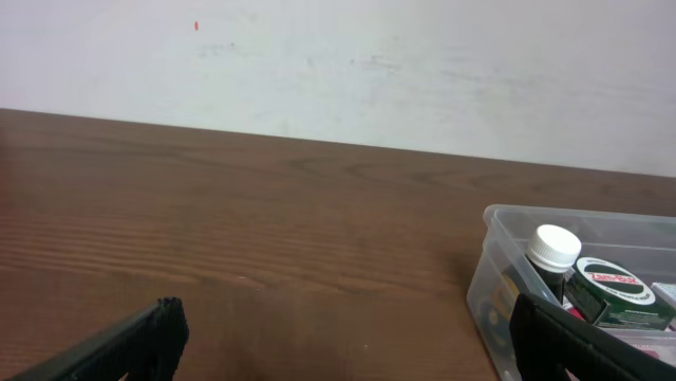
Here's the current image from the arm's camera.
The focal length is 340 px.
Question: In this picture, how far from the camera is the container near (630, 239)? (in cm) Use a full sentence.
Answer: The container has a depth from the camera of 31.8 centimeters.

Question: By how much should the gripper move forward to bring its tips level with the dark Zam-Buk ointment box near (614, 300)? (in cm) Use a full sentence.
Answer: To be level with the dark Zam-Buk ointment box, the gripper must still advance 12.3 centimeters.

Question: left or right to line up w/ the container? Use a full sentence.
Answer: For alignment with the container, the direction of travel is right.

Question: Relative to the hand, does the dark Zam-Buk ointment box fall on the left or right? Use a full sentence.
Answer: Measured against the claw, the dark Zam-Buk ointment box lies right.

